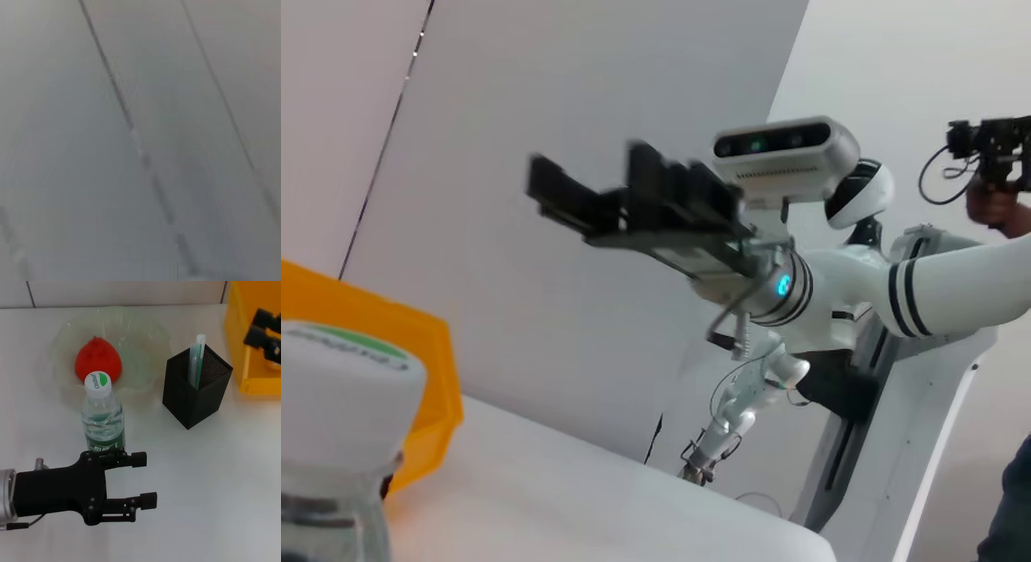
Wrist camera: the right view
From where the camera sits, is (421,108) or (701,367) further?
(701,367)

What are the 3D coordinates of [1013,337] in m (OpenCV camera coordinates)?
(1.309, 0.194, 2.591)

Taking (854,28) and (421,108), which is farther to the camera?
(854,28)

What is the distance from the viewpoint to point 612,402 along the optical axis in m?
0.808

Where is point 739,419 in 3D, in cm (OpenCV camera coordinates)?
(24.2, 36.5, 191.5)

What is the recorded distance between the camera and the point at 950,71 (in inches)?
95.00

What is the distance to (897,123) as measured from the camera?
8.017 ft

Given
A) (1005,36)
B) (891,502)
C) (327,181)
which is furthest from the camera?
(1005,36)

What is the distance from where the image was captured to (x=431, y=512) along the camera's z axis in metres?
0.485

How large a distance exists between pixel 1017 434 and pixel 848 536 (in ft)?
3.417

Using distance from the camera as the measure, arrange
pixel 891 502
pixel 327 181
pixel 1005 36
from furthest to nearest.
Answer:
pixel 1005 36 > pixel 891 502 > pixel 327 181

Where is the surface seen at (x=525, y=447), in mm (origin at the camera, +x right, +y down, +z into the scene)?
(-116, 155, 676)

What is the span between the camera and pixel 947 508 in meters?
2.652

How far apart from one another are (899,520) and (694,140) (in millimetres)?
1497

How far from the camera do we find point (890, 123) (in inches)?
96.30

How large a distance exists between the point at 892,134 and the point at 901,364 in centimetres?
90.8

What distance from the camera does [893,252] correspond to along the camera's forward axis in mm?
2072

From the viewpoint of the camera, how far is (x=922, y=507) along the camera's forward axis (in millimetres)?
1930

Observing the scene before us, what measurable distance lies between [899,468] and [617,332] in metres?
1.386

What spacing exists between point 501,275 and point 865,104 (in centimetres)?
196.4

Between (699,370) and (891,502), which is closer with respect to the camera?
(891,502)

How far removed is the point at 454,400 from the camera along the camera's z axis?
1.674 feet

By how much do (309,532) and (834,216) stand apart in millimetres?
2050
